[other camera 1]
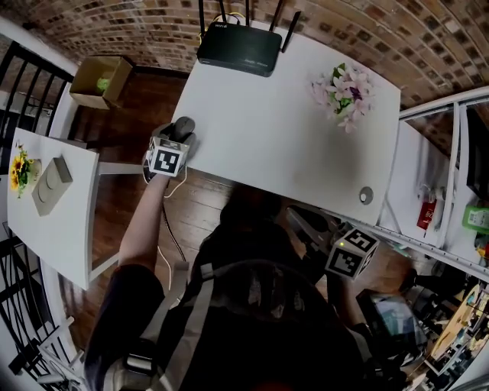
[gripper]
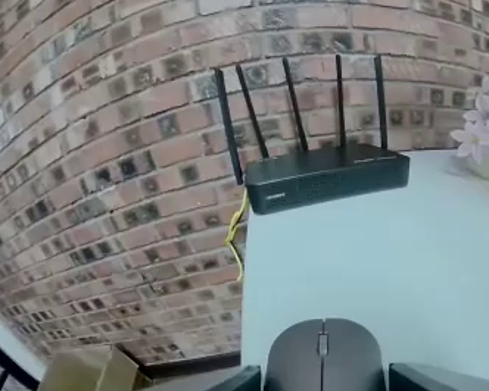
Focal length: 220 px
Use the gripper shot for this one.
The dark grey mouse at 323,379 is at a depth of 8 centimeters.
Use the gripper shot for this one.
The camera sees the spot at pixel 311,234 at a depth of 23 centimeters.
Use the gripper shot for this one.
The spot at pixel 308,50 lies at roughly 46 centimeters from the camera.
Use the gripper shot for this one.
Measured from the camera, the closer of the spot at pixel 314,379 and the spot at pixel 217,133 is the spot at pixel 314,379.
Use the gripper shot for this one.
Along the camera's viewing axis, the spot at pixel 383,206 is 24 centimeters out.
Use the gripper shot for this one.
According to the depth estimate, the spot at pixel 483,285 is 9 centimeters from the camera.
